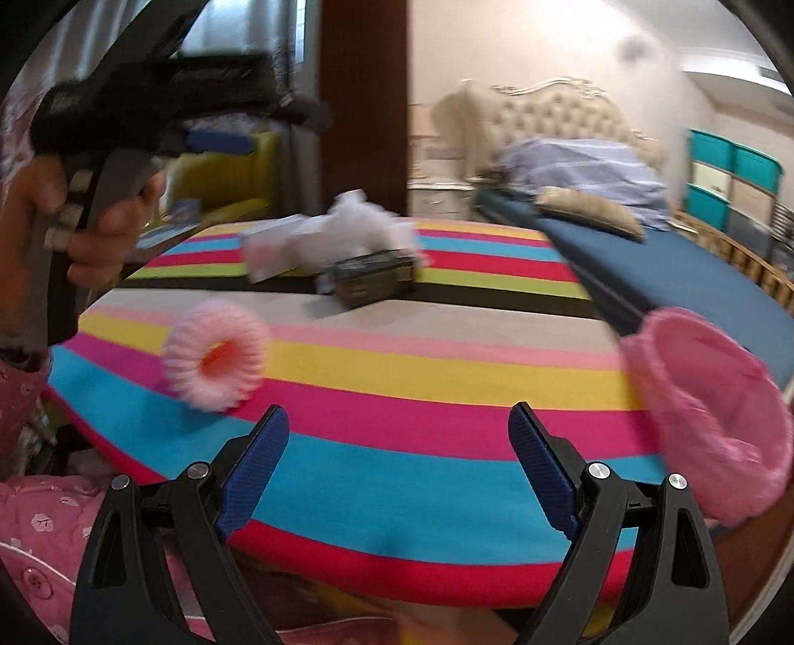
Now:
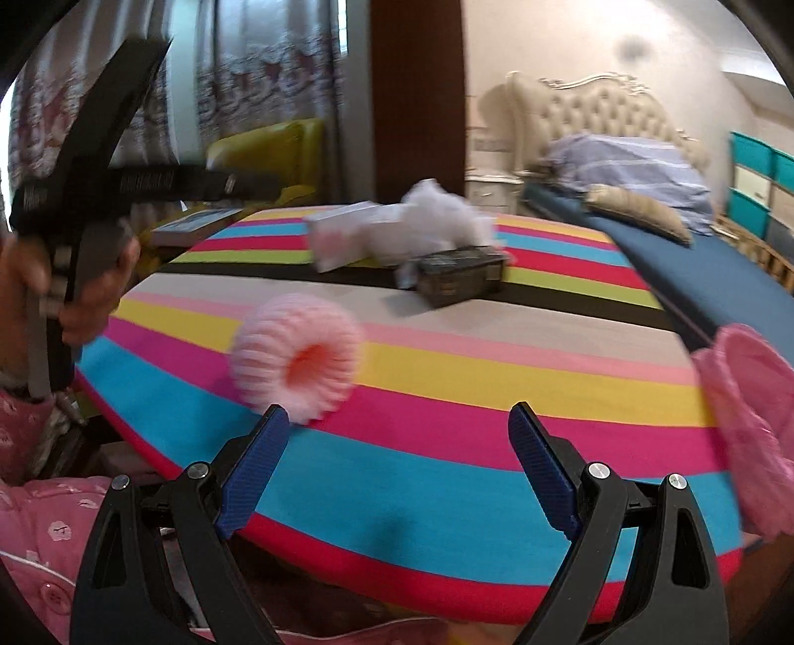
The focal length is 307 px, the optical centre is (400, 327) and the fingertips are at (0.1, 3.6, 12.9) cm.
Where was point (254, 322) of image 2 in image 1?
[176, 324]
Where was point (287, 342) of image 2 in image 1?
[199, 338]
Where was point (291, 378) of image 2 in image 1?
[207, 372]
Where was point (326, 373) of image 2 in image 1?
[237, 366]
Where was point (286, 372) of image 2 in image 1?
[200, 365]
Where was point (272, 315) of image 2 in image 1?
[190, 316]
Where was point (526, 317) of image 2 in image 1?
[437, 313]
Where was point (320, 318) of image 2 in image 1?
[227, 317]
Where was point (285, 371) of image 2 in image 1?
[199, 365]
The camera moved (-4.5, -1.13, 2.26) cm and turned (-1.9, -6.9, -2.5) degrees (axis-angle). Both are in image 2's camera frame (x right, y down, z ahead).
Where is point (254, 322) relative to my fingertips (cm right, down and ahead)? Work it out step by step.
Match in image 1: (176, 324)
Lens distortion: too large to triangulate
Depth by eye ≈ 15.3 cm
Right of the camera ≈ -7.9 cm
Down from the camera ≈ -0.3 cm
Offset = (right, down, depth) - fingertips = (-7.9, -0.3, 15.3) - (0.1, 3.6, 12.9) = (-8.0, -3.9, 2.4) cm
Between the fingers? no
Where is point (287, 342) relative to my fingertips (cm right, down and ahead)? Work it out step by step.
Match in image 1: (199, 338)
Lens distortion: too large to triangulate
Depth by eye ≈ 15.2 cm
Right of the camera ≈ -5.9 cm
Down from the camera ≈ 0.7 cm
Offset = (right, down, depth) - fingertips = (-5.9, 0.7, 15.2) - (0.1, 3.6, 12.9) = (-6.0, -2.9, 2.3) cm
Between the fingers? no
